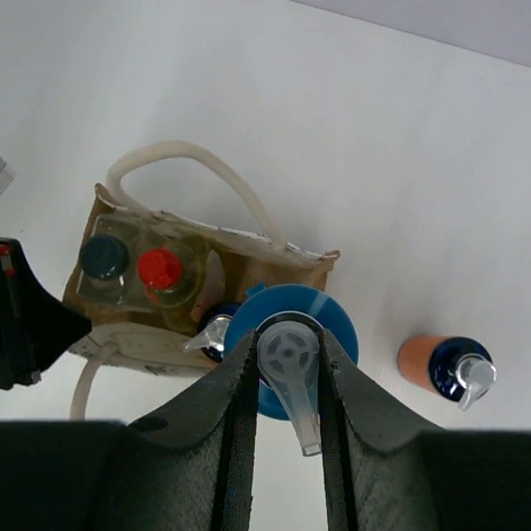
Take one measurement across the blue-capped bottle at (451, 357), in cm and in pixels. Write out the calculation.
Real size ≈ 5.2 cm
Opposite edges: (433, 391), (462, 337)
Size in the image = √((462 - 433)² + (391 - 337)²) = 61 px
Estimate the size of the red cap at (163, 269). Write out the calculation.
Real size ≈ 3.3 cm
Opposite edges: (138, 269), (183, 269)
Size in the image = 183 - 138 = 45 px
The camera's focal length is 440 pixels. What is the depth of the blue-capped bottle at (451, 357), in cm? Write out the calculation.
Distance = focal length · real size / size in the image = 440 · 5.2 / 61 = 37.5 cm
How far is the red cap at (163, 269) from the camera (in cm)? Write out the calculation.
Distance = focal length · real size / size in the image = 440 · 3.3 / 45 = 32.3 cm
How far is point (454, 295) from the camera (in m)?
0.52
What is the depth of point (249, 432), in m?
0.12
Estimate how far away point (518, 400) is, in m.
0.50
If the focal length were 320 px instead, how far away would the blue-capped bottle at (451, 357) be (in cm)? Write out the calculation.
Distance = focal length · real size / size in the image = 320 · 5.2 / 61 = 27.3 cm
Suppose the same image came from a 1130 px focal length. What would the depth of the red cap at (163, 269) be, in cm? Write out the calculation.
Distance = focal length · real size / size in the image = 1130 · 3.3 / 45 = 82.9 cm
